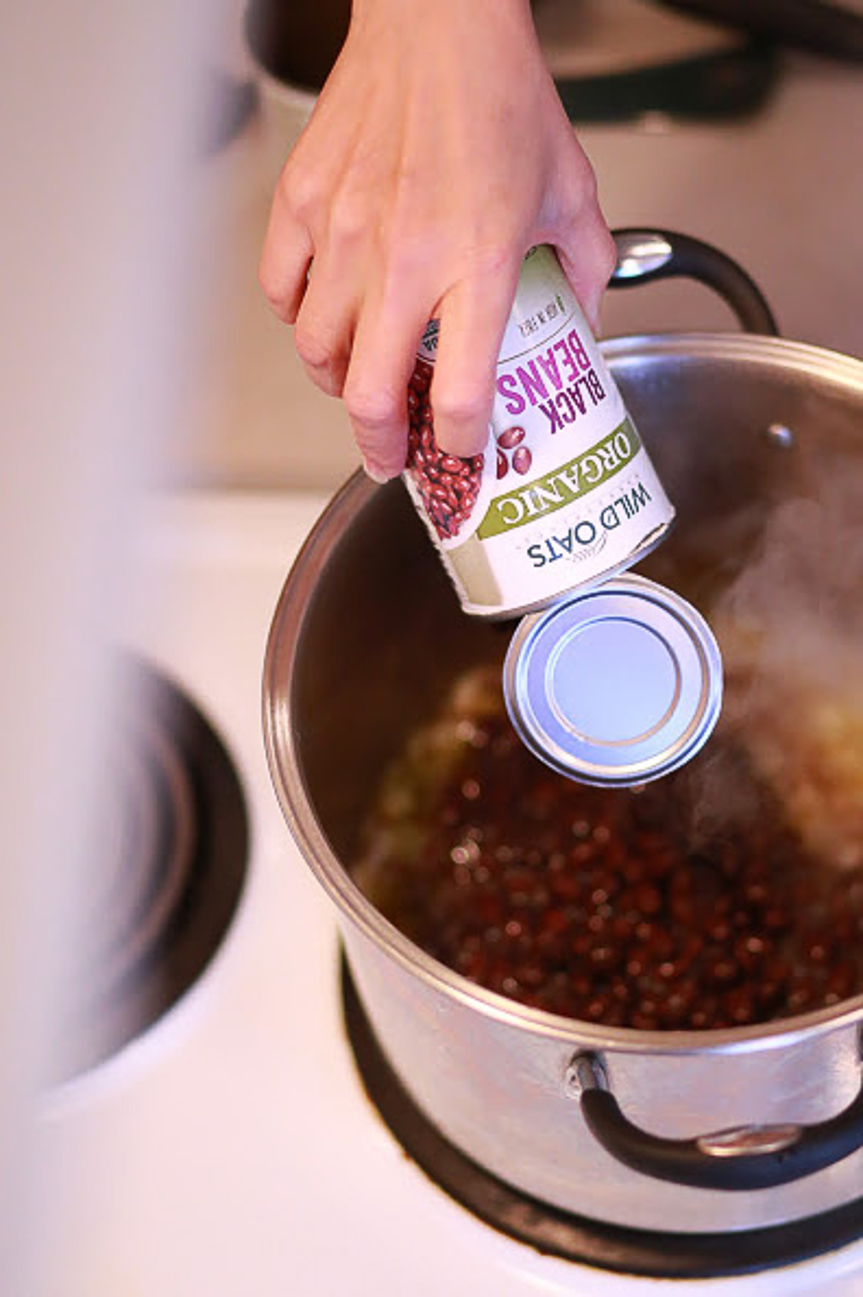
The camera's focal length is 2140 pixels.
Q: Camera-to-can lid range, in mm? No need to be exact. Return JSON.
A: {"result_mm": 741}
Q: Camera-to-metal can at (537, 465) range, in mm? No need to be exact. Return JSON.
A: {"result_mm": 660}
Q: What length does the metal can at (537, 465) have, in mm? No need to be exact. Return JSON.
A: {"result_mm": 113}
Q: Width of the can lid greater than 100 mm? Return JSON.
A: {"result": false}
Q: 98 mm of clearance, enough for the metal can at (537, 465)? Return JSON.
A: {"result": true}
